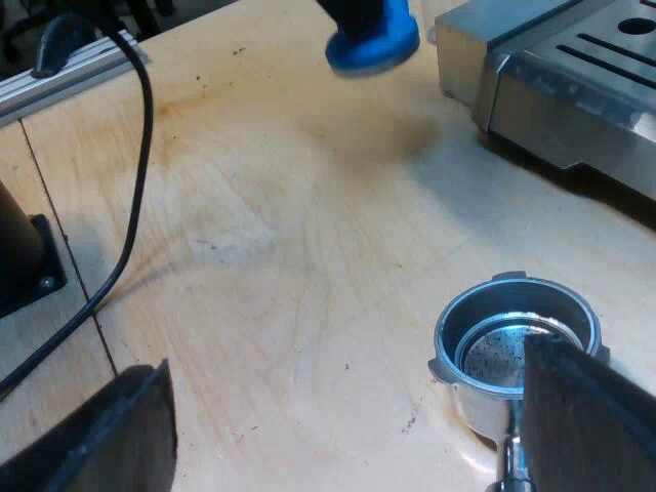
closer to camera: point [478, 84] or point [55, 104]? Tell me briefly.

The nearer to the camera, of point [478, 84] and point [55, 104], is point [478, 84].

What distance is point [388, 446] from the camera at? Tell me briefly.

The z-distance from the camera to point [388, 446] is 25.5 cm.

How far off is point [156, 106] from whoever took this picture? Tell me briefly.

From the lens, point [156, 106] is about 50.3 cm away.

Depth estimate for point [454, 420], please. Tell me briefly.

From where the picture was taken, point [454, 420] is about 25.7 cm away.

